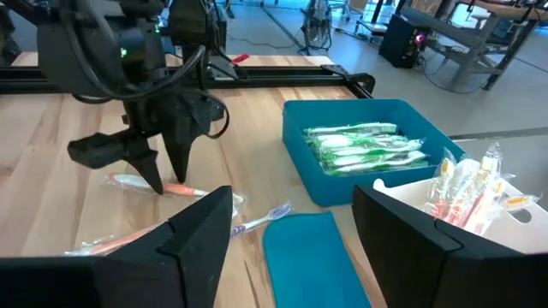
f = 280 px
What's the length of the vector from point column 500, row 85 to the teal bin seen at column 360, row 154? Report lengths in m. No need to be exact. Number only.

3.84

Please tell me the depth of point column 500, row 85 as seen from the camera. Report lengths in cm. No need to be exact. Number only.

323

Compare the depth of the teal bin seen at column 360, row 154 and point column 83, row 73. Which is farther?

teal bin seen at column 360, row 154

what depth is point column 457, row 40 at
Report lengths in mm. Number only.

2834

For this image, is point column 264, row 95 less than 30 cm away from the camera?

no

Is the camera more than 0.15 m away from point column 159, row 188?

yes

